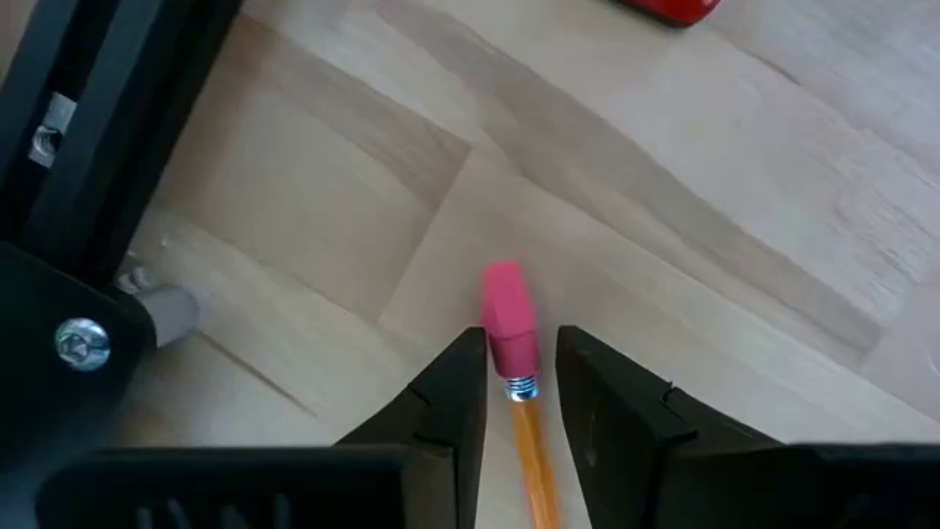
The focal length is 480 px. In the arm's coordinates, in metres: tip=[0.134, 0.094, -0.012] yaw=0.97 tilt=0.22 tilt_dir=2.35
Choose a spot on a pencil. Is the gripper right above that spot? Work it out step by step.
Pencil: pixel (517, 385)
Going straight down, the gripper lands at: (518, 351)
Offset right in the picture ≈ 0.000 m
Offset up in the picture ≈ -0.009 m
Picture right, in the arm's axes = (cos(yaw), sin(yaw)) = (cos(0.97), sin(0.97)) = (0.565, 0.825)
Picture up, in the arm's axes = (-sin(yaw), cos(yaw)) = (-0.825, 0.565)
Move = offset right * picture right + offset up * picture up = 0.000 * (0.565, 0.825) + (-0.009) * (-0.825, 0.565) = (0.007, -0.005) m
Goal = tip + move = (0.134, 0.094) + (0.007, -0.005) = (0.141, 0.089) m
Distance to move = sqrt(0.007^2 + (-0.005)^2) = 0.009 m
Lined up (within 0.02 m)? 0.009 < 0.02, so yes
